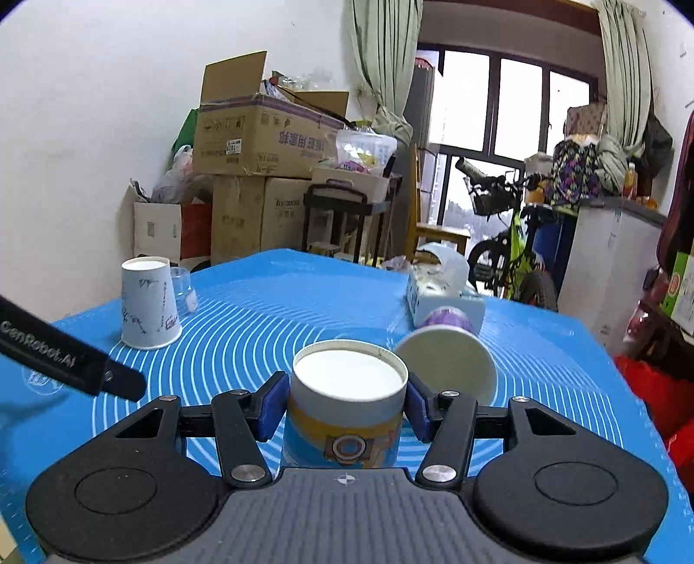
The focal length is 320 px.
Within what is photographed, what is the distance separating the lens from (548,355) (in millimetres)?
360

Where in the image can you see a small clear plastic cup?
(184, 289)

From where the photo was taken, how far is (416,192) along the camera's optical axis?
1.775 metres

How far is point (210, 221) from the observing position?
3.318 feet

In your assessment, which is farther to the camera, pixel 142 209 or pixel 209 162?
pixel 142 209

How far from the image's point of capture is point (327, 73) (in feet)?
4.700

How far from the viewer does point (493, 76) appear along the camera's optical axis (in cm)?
225.2

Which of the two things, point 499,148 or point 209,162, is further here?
point 499,148

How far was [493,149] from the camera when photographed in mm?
2529

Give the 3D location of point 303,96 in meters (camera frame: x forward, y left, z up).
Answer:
(1.039, 0.164, 0.791)

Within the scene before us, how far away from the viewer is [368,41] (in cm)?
150.7

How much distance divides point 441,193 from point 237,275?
2.805 meters

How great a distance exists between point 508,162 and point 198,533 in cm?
319.8

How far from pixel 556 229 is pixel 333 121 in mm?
1532

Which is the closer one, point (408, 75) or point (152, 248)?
point (152, 248)

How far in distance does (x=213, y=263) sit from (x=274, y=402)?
100.9 centimetres

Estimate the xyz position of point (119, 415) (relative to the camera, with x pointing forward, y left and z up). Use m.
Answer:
(0.180, 0.163, -0.079)

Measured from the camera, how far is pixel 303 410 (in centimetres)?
11.9

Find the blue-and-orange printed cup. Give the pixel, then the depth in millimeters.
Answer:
(345, 417), 114 millimeters
